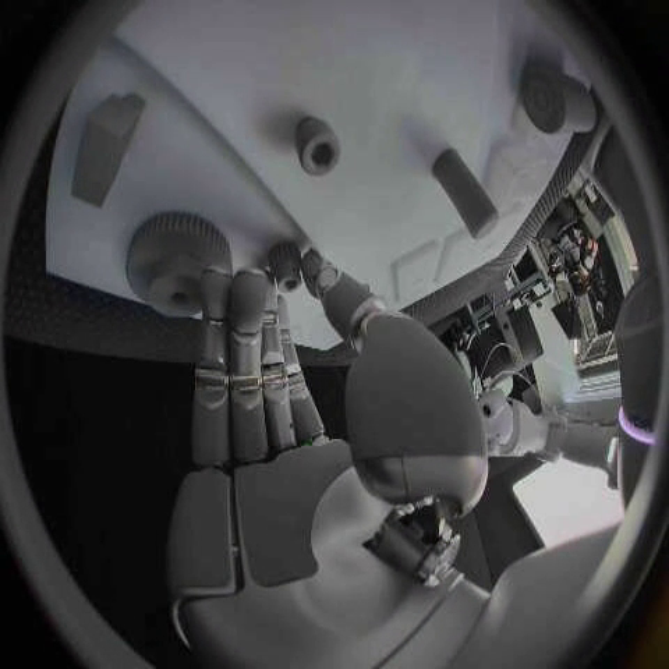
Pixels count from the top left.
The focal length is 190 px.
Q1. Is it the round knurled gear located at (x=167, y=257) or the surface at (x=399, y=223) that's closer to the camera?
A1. round knurled gear located at (x=167, y=257)

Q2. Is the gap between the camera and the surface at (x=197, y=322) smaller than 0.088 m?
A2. no

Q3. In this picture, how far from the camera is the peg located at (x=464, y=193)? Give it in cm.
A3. 6.3

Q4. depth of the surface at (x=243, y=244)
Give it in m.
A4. 0.096

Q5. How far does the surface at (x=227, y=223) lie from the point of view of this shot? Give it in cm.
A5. 8.1

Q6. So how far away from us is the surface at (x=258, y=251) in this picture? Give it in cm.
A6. 10.6

